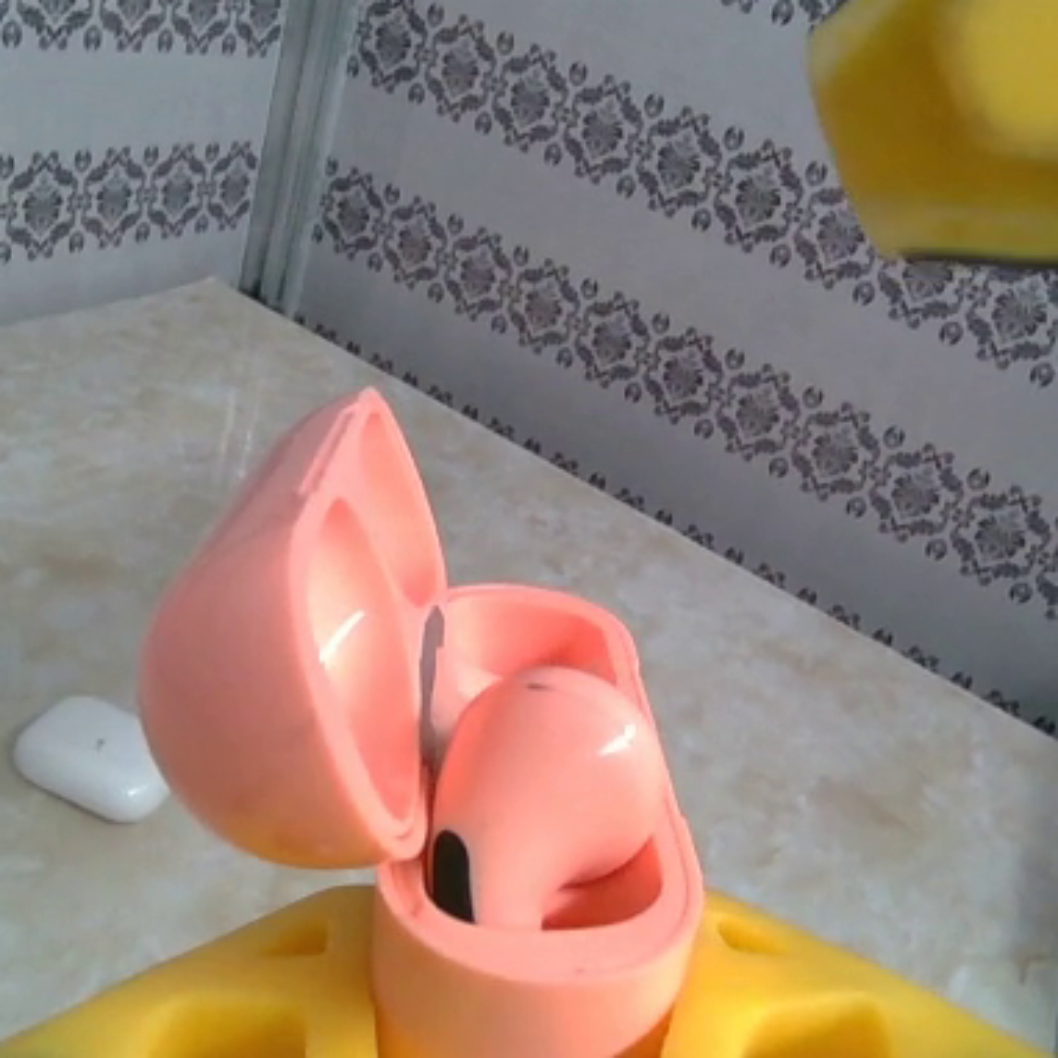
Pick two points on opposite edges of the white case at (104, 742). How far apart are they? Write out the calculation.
True size ≈ 4.1 cm
Edges: (75, 803), (122, 708)
Apparent size = √((122 - 75)² + (803 - 708)²) = 106 px
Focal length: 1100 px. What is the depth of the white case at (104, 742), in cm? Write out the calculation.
Distance from the camera = focal length × true size / apparent size = 1100 × 4.1 / 106 = 42.5 cm
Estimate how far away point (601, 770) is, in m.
0.070
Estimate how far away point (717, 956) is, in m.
0.074
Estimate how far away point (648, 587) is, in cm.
66.7
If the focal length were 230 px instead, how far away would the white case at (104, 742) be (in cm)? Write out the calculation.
Distance from the camera = focal length × true size / apparent size = 230 × 4.1 / 106 = 8.9 cm
